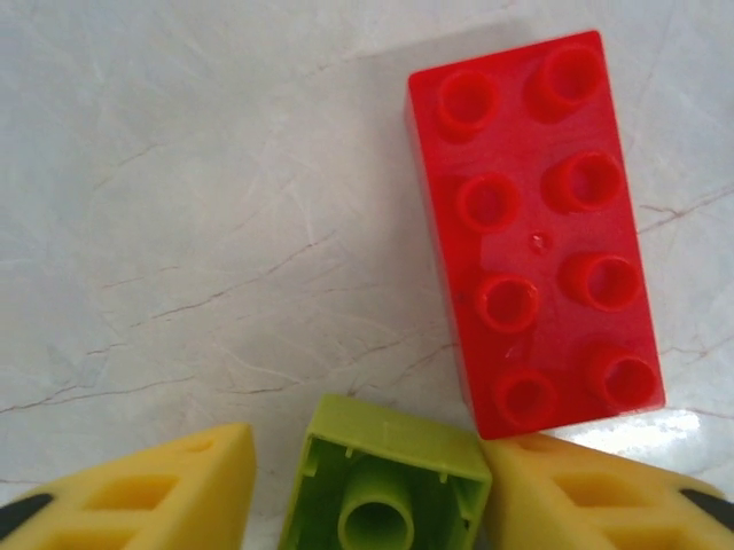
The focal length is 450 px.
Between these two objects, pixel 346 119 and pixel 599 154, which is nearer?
pixel 599 154

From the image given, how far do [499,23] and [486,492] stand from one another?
0.088m

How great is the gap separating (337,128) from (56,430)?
3.64 inches

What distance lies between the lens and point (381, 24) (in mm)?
90

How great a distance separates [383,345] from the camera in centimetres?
9.5

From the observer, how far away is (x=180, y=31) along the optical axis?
9.3 centimetres

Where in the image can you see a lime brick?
(391, 458)

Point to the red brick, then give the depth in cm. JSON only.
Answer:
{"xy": [535, 228], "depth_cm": 7.3}

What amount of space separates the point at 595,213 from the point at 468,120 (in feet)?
0.084

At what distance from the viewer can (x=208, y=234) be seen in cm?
9.6

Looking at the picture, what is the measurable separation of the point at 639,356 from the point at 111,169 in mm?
108

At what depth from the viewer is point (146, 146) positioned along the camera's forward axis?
9.5cm

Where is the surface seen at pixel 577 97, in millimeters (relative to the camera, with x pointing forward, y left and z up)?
(70, -34, 28)

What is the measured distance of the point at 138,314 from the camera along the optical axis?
0.098 m

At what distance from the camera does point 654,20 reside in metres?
0.087

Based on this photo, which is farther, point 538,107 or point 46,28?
point 46,28

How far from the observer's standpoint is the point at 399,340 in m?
0.095

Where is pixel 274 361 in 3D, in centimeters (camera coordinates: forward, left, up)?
(9.7, 1.8, -1.8)

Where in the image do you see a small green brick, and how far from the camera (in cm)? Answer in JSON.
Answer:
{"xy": [384, 487], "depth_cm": 7.8}
